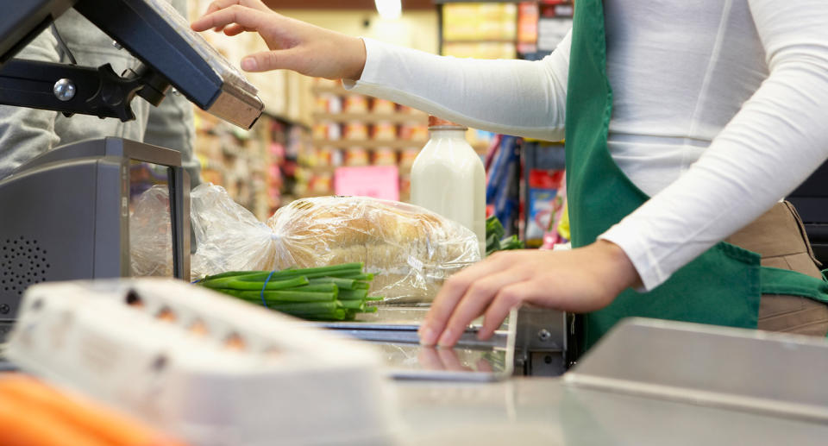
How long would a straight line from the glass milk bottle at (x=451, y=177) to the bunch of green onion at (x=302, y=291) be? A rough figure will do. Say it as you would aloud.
Forty centimetres
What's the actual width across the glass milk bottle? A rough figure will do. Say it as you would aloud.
Nine centimetres
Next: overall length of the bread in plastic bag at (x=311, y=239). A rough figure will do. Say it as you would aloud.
Thirty-seven centimetres
